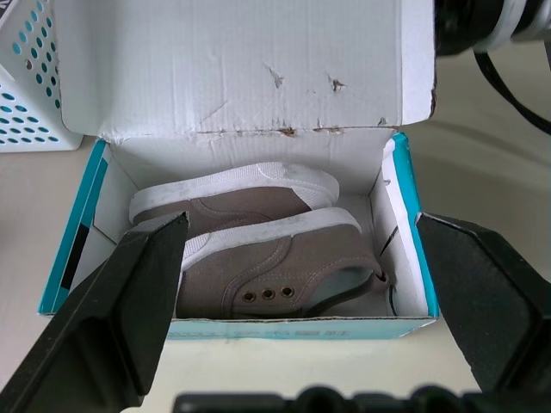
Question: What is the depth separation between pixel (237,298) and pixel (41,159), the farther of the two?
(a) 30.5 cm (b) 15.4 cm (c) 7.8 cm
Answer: (b) 15.4 cm

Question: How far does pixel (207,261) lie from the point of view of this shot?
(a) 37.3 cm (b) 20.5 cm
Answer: (b) 20.5 cm

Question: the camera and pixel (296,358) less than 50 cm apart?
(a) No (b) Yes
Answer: (b) Yes

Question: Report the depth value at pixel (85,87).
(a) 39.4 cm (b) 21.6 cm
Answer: (b) 21.6 cm

